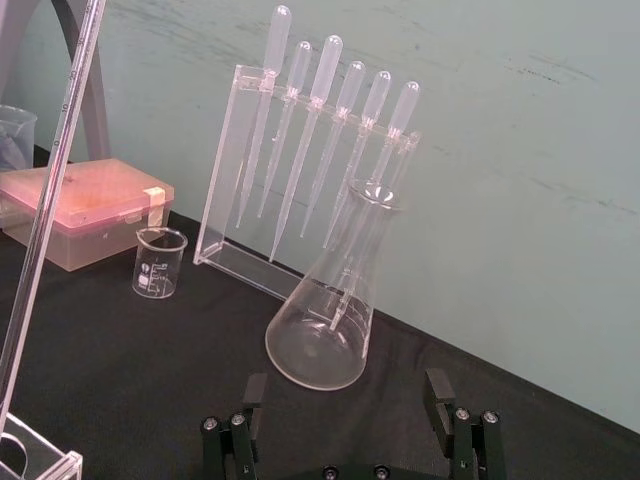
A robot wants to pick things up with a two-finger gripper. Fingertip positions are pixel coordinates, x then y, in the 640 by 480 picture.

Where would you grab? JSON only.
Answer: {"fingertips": [[118, 262], [195, 271]]}

